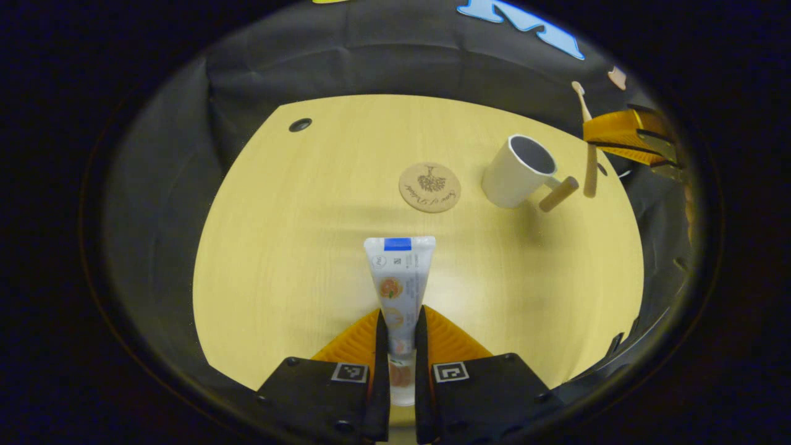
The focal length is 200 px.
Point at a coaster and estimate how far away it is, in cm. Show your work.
Pixel: (429, 186)
Edges: (399, 187), (460, 187)
Size in pixels = 460 − 399 = 61 px
Actual size ≈ 10.0 cm
Depth = focal length × actual size ÷ size in pixels = 200 × 10.0 ÷ 61 = 32.8 cm
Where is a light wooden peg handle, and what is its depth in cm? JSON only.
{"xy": [561, 196], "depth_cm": 22.0}
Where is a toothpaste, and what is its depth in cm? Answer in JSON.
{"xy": [399, 255], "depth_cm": 10.1}
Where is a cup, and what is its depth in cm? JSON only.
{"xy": [523, 167], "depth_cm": 21.0}
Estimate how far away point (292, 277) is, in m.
0.25
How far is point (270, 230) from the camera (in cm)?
27.3
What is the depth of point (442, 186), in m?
0.31
